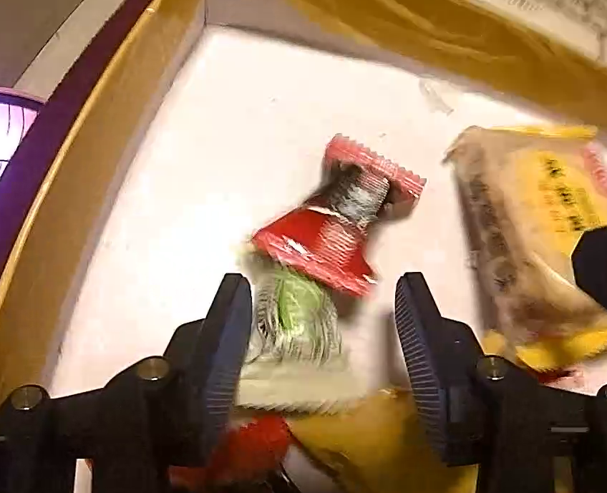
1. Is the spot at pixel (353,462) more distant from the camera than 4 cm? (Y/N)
Y
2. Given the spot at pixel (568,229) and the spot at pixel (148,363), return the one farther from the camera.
the spot at pixel (568,229)
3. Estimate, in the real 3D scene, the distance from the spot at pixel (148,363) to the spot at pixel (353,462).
5.8 cm
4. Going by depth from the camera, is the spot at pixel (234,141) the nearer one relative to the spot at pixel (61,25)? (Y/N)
Y
